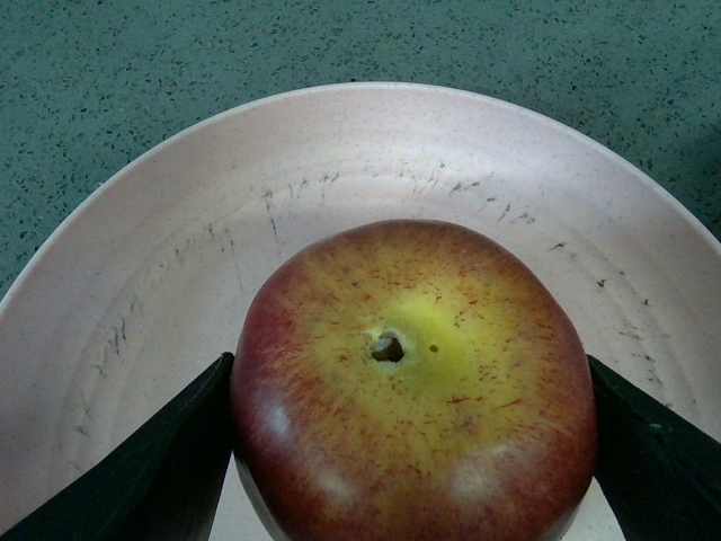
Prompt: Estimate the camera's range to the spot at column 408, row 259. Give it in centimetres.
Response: 8.0 centimetres

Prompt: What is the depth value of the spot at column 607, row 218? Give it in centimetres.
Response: 14.3 centimetres

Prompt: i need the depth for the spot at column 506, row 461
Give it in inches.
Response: 2.6 inches

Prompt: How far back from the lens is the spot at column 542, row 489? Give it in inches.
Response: 2.6 inches

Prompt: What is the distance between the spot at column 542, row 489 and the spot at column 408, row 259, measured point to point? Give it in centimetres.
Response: 4.1 centimetres

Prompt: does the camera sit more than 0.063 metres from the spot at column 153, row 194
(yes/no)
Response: yes

